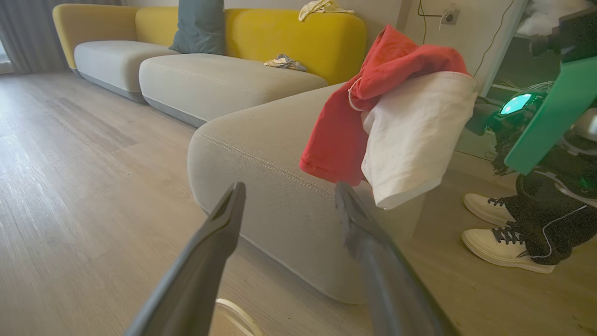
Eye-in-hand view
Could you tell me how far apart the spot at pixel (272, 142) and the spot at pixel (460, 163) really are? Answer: 1.27 m
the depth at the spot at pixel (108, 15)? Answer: 2.12 m
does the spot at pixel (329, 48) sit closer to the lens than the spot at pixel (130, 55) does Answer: yes
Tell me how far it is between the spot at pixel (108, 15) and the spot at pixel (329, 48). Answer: 2.32 m
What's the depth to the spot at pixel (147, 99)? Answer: 1.50 m
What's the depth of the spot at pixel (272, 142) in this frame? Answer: 0.51 m
